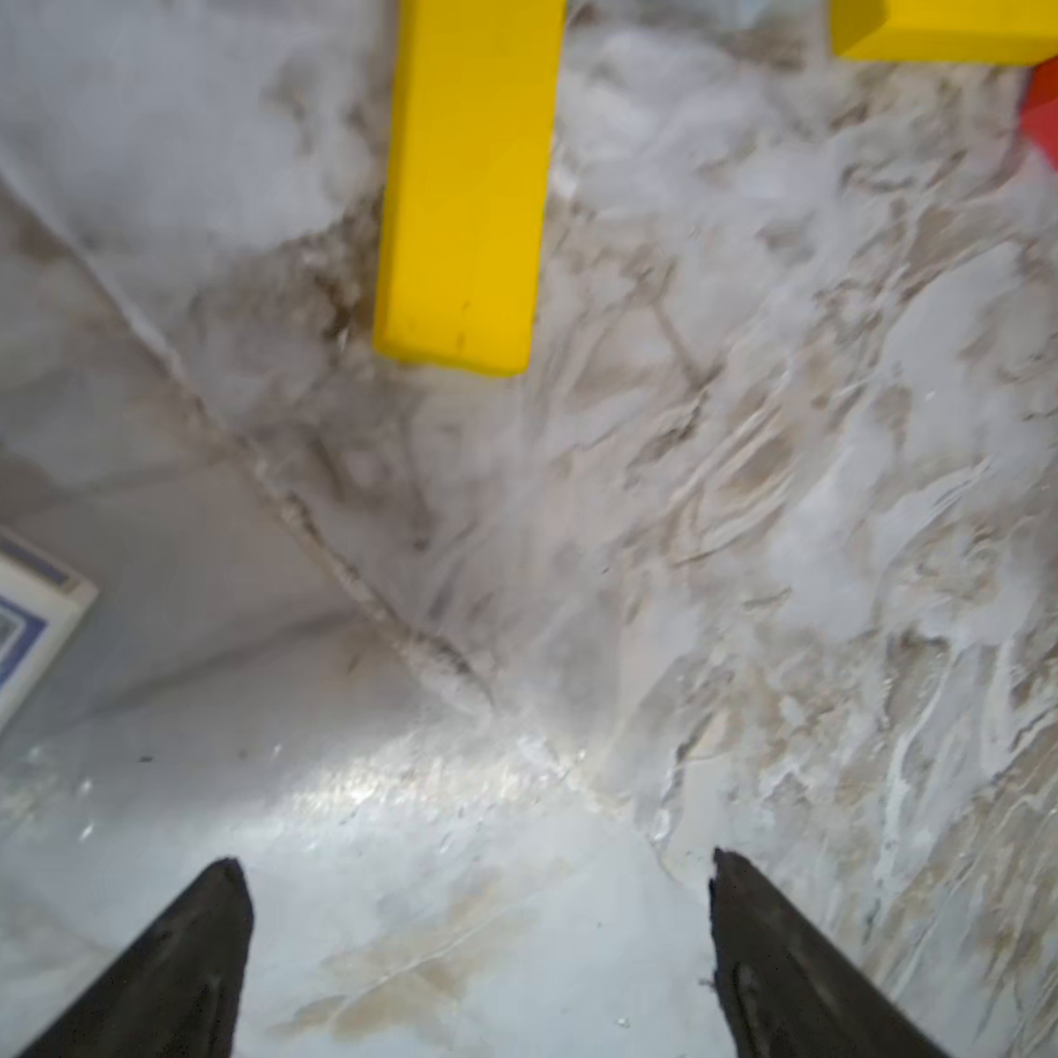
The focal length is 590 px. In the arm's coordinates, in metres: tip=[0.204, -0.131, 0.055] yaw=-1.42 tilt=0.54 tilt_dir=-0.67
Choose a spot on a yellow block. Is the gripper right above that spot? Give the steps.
Yellow block: at (480, 49)
Spot straight below the gripper: (396, 759)
Error right in the picture ≈ 0.016 m
Error up in the picture ≈ 0.140 m
Picture right, in the arm's axes = (cos(yaw), sin(yaw)) = (cos(-1.42), sin(-1.42)) = (0.150, -0.989)
Picture up, in the arm's axes = (-sin(yaw), cos(yaw)) = (0.989, 0.150)
Move = error right × picture right + error up × picture up = 0.016 × (0.150, -0.989) + 0.140 × (0.989, 0.150) = (0.141, 0.005) m
Target = tip + move = (0.204, -0.131) + (0.141, 0.005) = (0.345, -0.126) m
Length of the move = √(0.141² + 0.005²) = 0.141 m
Lined up (within 0.02 m)? 0.141 ≥ 0.02, so no
